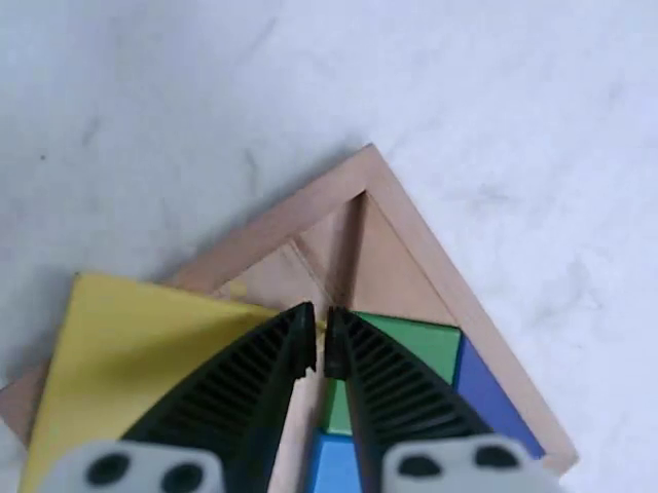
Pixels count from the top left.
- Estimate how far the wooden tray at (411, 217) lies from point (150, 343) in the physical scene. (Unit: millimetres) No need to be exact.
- They're about 77 mm apart.
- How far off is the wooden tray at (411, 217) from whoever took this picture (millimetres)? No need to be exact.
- It's about 132 mm away.
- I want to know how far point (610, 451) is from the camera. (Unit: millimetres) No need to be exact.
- Point (610, 451) sits about 152 mm away.
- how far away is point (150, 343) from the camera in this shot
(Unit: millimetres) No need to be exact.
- Estimated at 117 mm.
